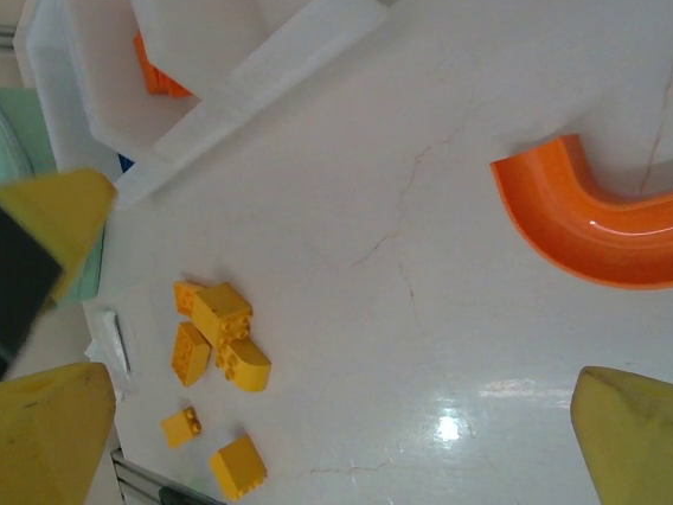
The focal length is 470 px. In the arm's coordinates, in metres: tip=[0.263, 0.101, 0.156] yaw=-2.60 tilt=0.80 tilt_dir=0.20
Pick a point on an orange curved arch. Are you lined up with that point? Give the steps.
Orange curved arch: at (653, 243)
Spot straight below the gripper: (568, 254)
Offset right in the image ≈ 0.027 m
Offset up in the image ≈ 0.008 m
Image right, in the arm's axes = (cos(yaw), sin(yaw)) = (cos(-2.60), sin(-2.60)) = (-0.857, -0.516)
Image up, in the arm's axes = (-sin(yaw), cos(yaw)) = (0.516, -0.857)
Move = offset right × image right + offset up × image up = 0.027 × (-0.857, -0.516) + 0.008 × (0.516, -0.857) = (-0.019, -0.021) m
Target = tip + move = (0.263, 0.101) + (-0.019, -0.021) = (0.244, 0.080) m
Length of the move = √((-0.019)² + (-0.021)²) = 0.028 m
Lined up (within 0.02 m)? 0.028 ≥ 0.02, so no
